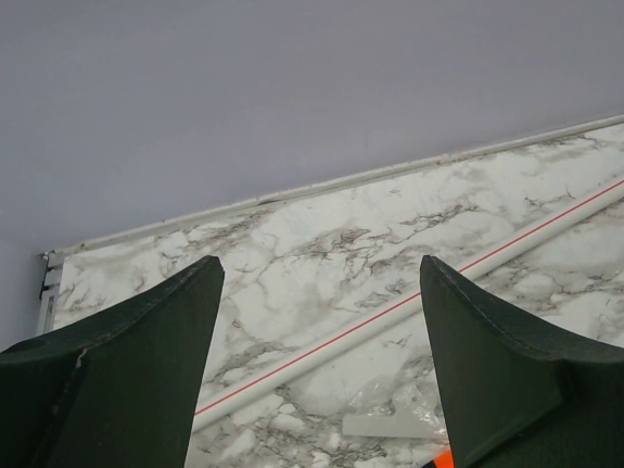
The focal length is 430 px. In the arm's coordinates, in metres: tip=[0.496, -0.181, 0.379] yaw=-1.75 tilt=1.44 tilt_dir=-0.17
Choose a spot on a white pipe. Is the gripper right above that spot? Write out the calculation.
White pipe: at (373, 321)
Going straight down, the gripper lands at: (375, 408)
Offset right in the picture ≈ 0.003 m
Offset up in the picture ≈ 0.089 m
Picture right, in the arm's axes = (cos(yaw), sin(yaw)) = (cos(-1.75), sin(-1.75)) = (-0.178, -0.984)
Picture up, in the arm's axes = (-sin(yaw), cos(yaw)) = (0.984, -0.178)
Move = offset right × picture right + offset up × picture up = 0.003 × (-0.178, -0.984) + 0.089 × (0.984, -0.178) = (0.087, -0.019) m
New position = tip + move = (0.496, -0.181) + (0.087, -0.019) = (0.583, -0.200) m
Length of the move = √(0.087² + (-0.019)²) = 0.089 m
Lined up (within 0.02 m)? 0.089 ≥ 0.02, so no
